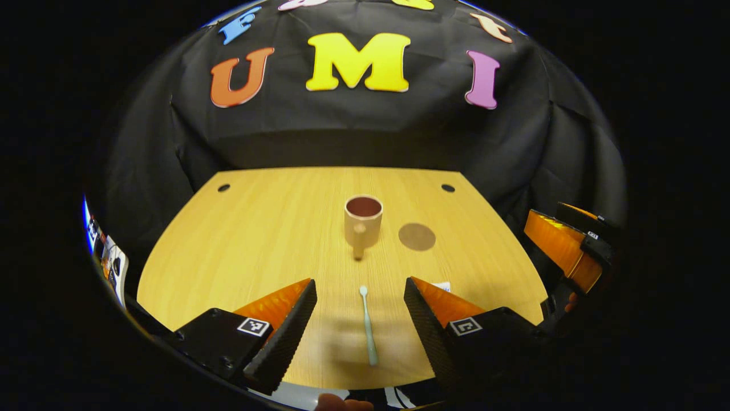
pixel <283, 81> distance from viewpoint (cm) = 45
depth order pixel <497, 249> vs pixel <287, 97> - farther = pixel <287, 97>
pixel <384, 258> vs pixel <463, 211> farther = pixel <463, 211>
camera depth of pixel <459, 93> (cm) = 51
distance camera to pixel <461, 97> (cm) = 52
Distance (pixel <384, 258>, pixel <463, 211>) (cm) = 31
